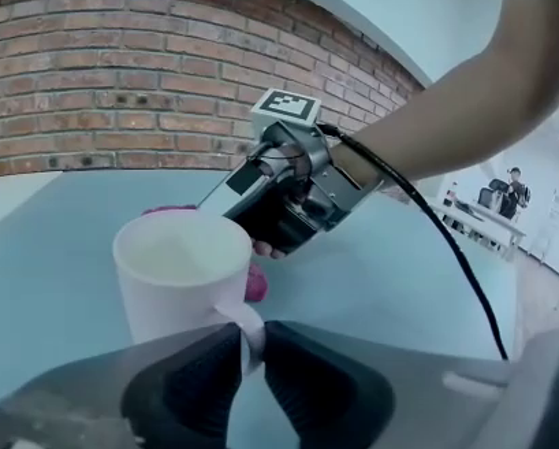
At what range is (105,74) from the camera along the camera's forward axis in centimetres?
33.9

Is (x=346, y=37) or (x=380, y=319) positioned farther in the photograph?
(x=346, y=37)

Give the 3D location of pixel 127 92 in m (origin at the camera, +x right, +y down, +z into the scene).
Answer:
(-0.389, -0.353, 0.392)

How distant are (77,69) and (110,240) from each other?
20.00 inches

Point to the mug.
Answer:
(179, 277)

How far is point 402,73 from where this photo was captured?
0.83 m

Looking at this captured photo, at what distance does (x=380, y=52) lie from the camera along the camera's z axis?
0.72 m

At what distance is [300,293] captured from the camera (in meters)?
0.23

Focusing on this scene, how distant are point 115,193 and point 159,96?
310 millimetres

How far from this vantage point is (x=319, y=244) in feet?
1.13

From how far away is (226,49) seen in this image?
46.7cm

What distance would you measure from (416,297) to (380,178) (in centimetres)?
19.8

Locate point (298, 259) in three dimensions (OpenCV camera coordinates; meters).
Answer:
(0.028, 0.050, 0.294)

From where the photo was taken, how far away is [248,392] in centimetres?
12.3

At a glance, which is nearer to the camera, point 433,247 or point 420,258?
point 420,258

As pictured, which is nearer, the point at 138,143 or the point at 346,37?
the point at 138,143

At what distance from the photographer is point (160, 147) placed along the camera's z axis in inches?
19.97

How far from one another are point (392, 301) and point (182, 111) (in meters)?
0.64
